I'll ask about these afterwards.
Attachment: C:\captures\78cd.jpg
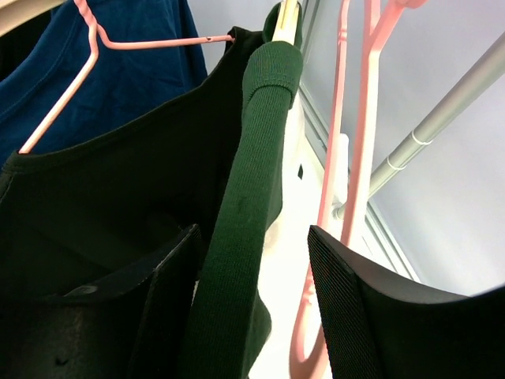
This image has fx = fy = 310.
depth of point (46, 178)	19.3 centimeters
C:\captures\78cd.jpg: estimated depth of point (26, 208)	19.5 centimeters
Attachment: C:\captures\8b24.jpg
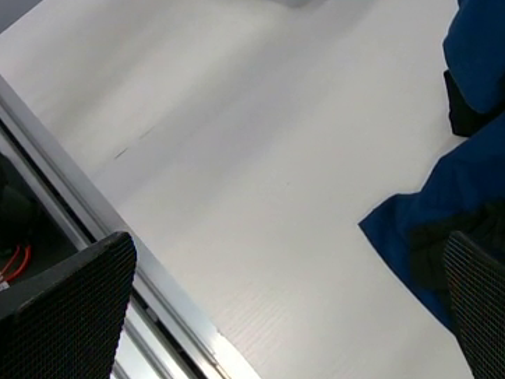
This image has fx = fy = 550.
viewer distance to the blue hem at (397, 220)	47.3 centimeters
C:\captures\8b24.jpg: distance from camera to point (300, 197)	51.6 centimeters
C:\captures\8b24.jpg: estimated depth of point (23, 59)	69.3 centimeters
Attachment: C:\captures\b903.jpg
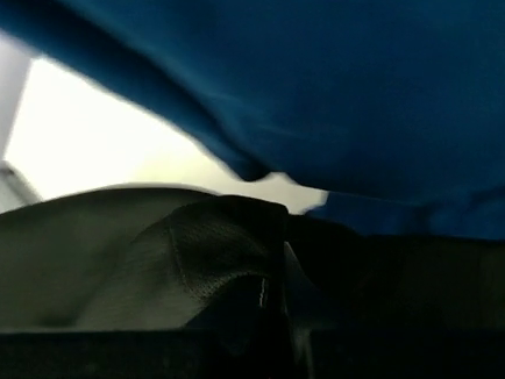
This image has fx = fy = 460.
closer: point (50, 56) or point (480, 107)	Point (50, 56)
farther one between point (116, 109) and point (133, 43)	Point (116, 109)
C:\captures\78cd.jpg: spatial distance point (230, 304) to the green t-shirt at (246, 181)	4.6 centimeters
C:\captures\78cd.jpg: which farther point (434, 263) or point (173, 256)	Point (434, 263)
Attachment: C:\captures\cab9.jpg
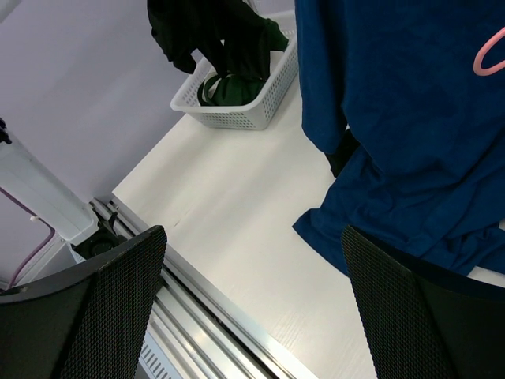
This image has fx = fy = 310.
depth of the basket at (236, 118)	68.2 centimeters
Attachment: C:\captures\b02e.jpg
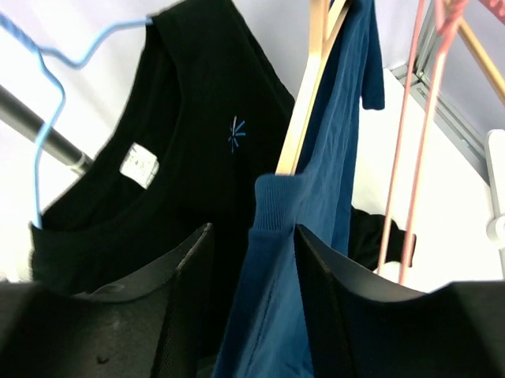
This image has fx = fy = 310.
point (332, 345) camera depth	7.7 centimeters
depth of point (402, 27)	58.7 centimeters
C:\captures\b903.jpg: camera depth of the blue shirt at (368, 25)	12.4 centimeters
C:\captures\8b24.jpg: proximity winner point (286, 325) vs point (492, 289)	Point (492, 289)
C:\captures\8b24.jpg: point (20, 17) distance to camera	77.2 centimeters
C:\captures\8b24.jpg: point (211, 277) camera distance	50.8 centimeters
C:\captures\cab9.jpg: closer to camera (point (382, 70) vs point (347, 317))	Point (382, 70)
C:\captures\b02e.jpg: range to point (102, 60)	41.6 centimeters
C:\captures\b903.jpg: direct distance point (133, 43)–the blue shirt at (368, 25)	6.3 centimeters
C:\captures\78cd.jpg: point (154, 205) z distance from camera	30.3 centimeters
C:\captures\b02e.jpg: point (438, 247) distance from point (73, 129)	62.5 centimeters
